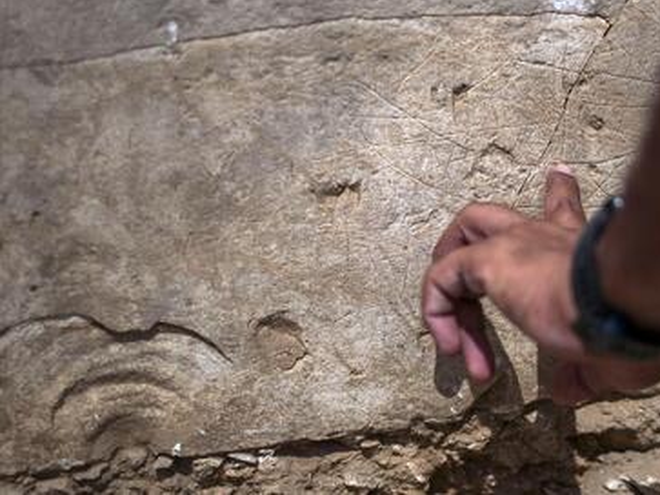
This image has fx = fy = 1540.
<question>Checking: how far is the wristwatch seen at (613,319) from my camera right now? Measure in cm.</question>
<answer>Roughly 73.2 cm.</answer>
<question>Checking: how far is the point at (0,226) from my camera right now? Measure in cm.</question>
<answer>Roughly 98.4 cm.</answer>
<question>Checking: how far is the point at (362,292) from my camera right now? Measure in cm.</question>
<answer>Roughly 99.0 cm.</answer>
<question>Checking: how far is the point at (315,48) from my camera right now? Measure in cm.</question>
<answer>Roughly 100.4 cm.</answer>
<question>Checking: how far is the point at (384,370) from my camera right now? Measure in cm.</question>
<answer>Roughly 99.1 cm.</answer>
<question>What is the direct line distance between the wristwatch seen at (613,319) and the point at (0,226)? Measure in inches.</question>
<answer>They're about 17.5 in apart.</answer>
